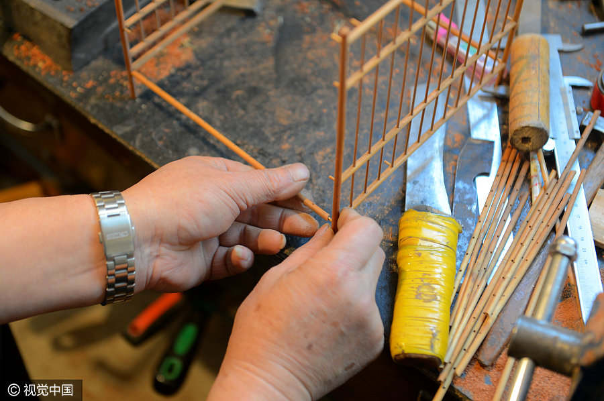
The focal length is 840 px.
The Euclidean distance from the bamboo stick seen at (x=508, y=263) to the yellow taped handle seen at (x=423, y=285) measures 6.6 cm.
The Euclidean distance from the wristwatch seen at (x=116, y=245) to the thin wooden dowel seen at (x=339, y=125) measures 15.6 cm.
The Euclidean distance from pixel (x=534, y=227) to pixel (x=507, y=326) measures 7.1 cm.
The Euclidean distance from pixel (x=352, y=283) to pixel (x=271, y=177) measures 10.3 cm.
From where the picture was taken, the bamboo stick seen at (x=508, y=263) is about 55.1 cm away.
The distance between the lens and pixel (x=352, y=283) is 48.9 cm.
